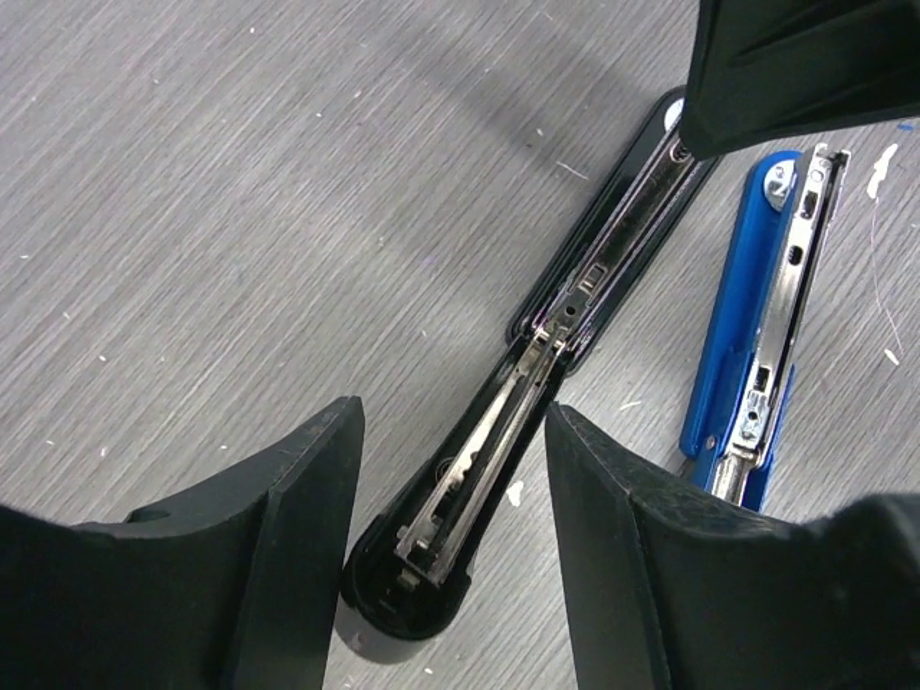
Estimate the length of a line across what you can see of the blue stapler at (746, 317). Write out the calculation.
Physical span ≈ 3.5 cm
Opposite edges: (713, 309), (796, 330)
Span in the image = √((796 − 713)² + (330 − 309)²) = 86 px
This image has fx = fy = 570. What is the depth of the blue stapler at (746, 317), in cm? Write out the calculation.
Distance from the camera = focal length × physical span ÷ span in the image = 570 × 3.5 ÷ 86 = 23.2 cm
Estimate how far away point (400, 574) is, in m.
0.19
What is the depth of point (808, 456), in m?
0.25
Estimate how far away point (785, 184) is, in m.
0.26
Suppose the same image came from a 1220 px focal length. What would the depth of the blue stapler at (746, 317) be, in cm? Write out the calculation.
Distance from the camera = focal length × physical span ÷ span in the image = 1220 × 3.5 ÷ 86 = 49.7 cm
